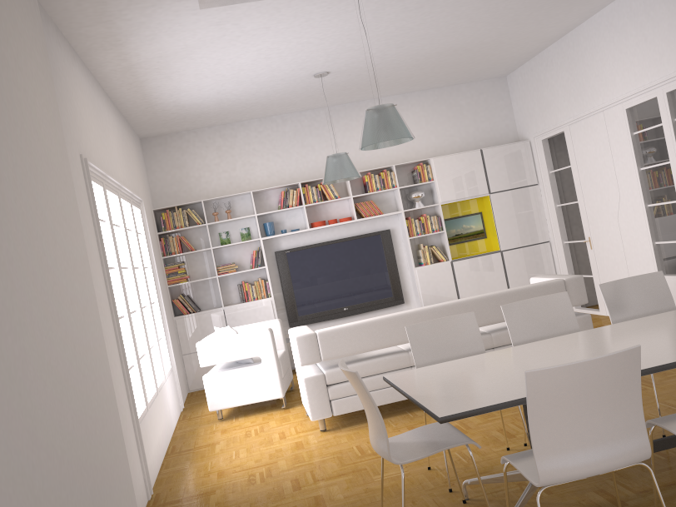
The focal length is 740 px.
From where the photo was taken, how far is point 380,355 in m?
6.41

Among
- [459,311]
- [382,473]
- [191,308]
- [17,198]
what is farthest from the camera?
[191,308]

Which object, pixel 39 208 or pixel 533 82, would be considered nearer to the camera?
pixel 39 208

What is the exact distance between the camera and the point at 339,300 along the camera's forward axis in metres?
10.3

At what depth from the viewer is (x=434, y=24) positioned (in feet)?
24.0

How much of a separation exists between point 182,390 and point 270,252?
226 cm

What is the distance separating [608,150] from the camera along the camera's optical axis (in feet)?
27.9

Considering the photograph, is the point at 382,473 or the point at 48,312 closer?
the point at 48,312

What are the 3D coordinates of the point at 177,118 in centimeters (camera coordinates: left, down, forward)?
(203, -171, 933)

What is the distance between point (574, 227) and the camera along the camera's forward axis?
10419 millimetres

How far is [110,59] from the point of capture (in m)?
6.40

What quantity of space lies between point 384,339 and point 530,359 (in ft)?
7.85

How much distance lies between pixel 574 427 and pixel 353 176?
5.70 m

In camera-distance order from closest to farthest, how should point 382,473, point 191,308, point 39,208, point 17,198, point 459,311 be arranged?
point 17,198
point 39,208
point 382,473
point 459,311
point 191,308

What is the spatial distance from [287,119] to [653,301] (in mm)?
6519

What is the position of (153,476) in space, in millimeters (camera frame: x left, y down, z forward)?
(1429, 1728, 5742)

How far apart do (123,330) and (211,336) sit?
75.8 inches

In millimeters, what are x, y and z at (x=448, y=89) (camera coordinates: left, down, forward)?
(-1613, -2398, 10760)

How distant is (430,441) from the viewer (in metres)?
3.71

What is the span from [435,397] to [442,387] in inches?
7.8

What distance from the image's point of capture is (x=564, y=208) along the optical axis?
10328mm

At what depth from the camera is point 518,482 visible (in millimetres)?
4228

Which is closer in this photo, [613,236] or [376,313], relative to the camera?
[613,236]
